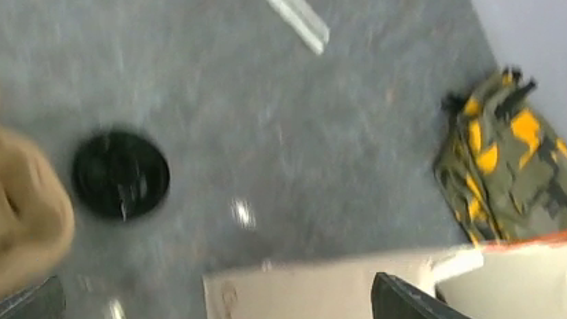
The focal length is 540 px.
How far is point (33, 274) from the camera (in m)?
0.389
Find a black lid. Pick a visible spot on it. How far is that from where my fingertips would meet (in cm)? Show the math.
Where the fingertips would meet: pixel (216, 286), depth ≈ 14.9 cm
Black lid: pixel (121, 176), depth ≈ 50.5 cm
Forward = object depth - fingertip depth = 50.5 - 14.9 = 35.6 cm
Right of the fingertips ≈ -9.3 cm
Down from the fingertips ≈ -5.8 cm
Distance = sqrt(forward^2 + right^2 + down^2) = sqrt(35.6^2 + (-9.3)^2 + (-5.8)^2) = 37.2 cm
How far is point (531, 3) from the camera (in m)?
0.812
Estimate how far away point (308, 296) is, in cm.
39.1
